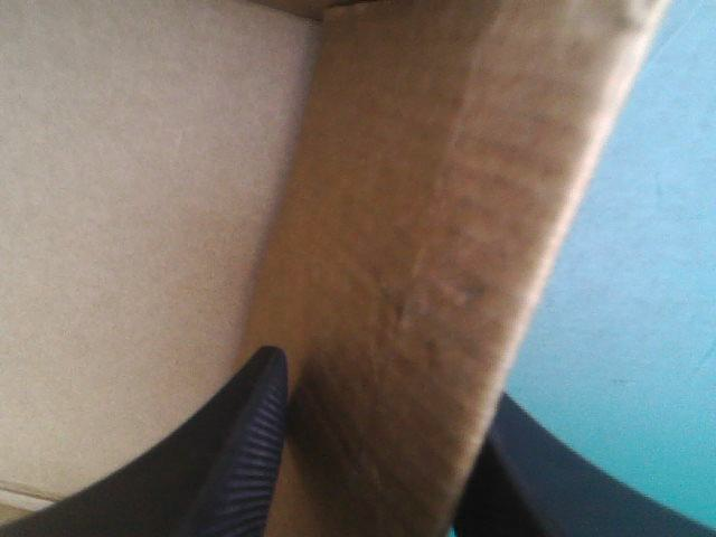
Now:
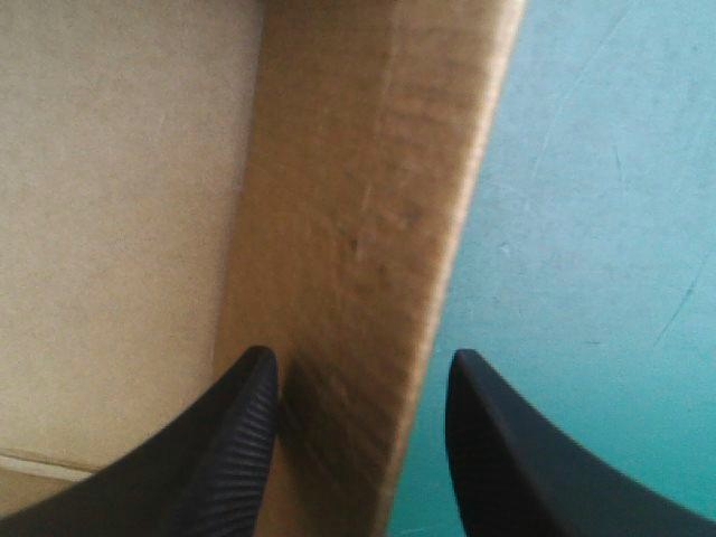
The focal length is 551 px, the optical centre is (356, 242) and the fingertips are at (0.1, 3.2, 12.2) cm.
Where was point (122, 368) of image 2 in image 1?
[123, 402]
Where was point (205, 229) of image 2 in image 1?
[218, 260]
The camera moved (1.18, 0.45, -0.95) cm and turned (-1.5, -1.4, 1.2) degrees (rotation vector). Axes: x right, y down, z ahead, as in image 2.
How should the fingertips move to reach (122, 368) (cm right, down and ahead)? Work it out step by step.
In image 1: (123, 402)
Lens distortion: small
Without the rotation = (123, 402) rotated by (1.5, 1.4, -1.2) degrees = (144, 390)
Parallax in x = 144 - 122 = 22 px
Pixels from centre = 144 - 356 = -212 px
Depth = (focal length × move right - pixels from centre × move ahead) / parallax = (551 × 1.18 - (-212) × (-0.95)) / 22 = (650.18 - 201.4) / 22 = 448.78 / 22 = 20.4 cm
Right of the camera = (x - centre x) × depth / focal length = (122 - 356) × 20.4 / 551 = -8.7 cm
Down from the camera = (y - centre y) × depth / focal length = (368 - 242) × 20.4 / 551 = 4.7 cm
Offset = (right, down, depth) - fingertips = (-8.7, 4.7, 20.4) - (0.1, 3.2, 12.2) = (-8.8, 1.5, 8.2) cm
Between the fingers? no
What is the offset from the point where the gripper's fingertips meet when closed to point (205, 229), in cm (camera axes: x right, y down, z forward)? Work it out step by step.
In image 1: (218, 260)
Lens distortion: small
Without the rotation = (218, 260) rotated by (1.5, 1.4, -1.2) degrees = (233, 248)
Parallax in x = 233 - 205 = 28 px
Pixels from centre = 233 - 356 = -123 px
Depth = (focal length × move right - pixels from centre × move ahead) / parallax = (551 × 1.18 - (-123) × (-0.95)) / 28 = (650.18 - 116.85) / 28 = 533.33 / 28 = 19.0 cm
Right of the camera = (x - centre x) × depth / focal length = (205 - 356) × 19.0 / 551 = -5.2 cm
Down from the camera = (y - centre y) × depth / focal length = (229 - 242) × 19.0 / 551 = -0.4 cm
Offset = (right, down, depth) - fingertips = (-5.2, -0.4, 19.0) - (0.1, 3.2, 12.2) = (-5.3, -3.6, 6.8) cm
Between the fingers? no
